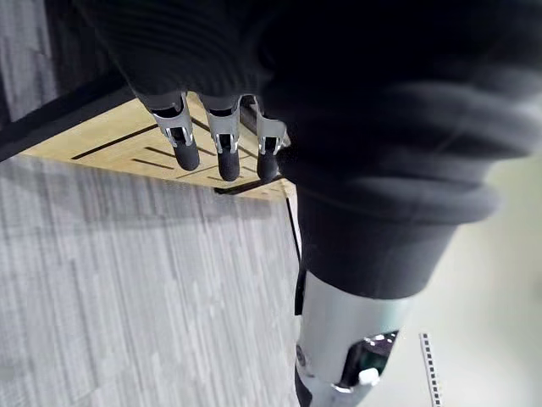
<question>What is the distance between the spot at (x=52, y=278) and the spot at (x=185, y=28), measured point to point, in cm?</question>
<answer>75.0 centimeters</answer>
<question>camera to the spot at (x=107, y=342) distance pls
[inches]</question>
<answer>27.1 inches</answer>
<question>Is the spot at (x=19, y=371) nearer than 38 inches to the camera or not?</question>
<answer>yes</answer>
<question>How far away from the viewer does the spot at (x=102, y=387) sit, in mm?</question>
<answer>652 millimeters</answer>
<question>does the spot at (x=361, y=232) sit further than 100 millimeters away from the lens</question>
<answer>no</answer>
